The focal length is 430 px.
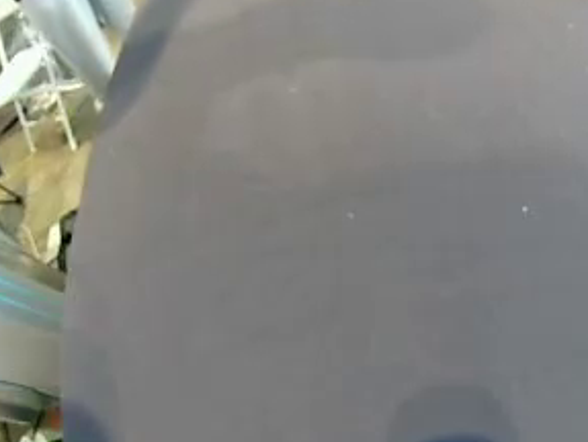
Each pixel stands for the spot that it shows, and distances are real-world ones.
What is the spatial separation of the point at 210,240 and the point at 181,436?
0.137 metres

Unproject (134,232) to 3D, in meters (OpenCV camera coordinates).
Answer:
(-0.131, 0.005, 0.339)

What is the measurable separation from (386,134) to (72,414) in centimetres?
31.9

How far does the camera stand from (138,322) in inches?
11.73

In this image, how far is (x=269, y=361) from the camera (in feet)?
0.818

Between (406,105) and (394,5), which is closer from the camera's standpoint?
(406,105)

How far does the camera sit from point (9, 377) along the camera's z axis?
555mm

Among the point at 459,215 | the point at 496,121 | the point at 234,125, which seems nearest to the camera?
the point at 459,215

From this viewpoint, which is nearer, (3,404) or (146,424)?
(146,424)

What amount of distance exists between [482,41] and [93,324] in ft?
1.269

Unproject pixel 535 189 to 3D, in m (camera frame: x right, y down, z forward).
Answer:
(0.149, -0.026, 0.241)

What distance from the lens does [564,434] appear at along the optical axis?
0.172 m

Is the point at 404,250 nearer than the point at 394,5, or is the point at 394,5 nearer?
the point at 404,250

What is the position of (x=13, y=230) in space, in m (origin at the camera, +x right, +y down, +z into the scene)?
(-1.356, -0.031, 1.776)

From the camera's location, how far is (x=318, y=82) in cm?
34.3

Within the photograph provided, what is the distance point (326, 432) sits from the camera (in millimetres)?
218

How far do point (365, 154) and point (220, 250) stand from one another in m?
0.120

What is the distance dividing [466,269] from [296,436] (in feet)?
0.455

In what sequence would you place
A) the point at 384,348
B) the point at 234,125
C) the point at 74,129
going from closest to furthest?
the point at 384,348, the point at 234,125, the point at 74,129

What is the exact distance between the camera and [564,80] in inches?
10.65

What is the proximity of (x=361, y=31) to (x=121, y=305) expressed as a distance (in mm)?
304

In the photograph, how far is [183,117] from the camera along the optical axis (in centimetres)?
38.3

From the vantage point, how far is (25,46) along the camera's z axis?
5.701ft
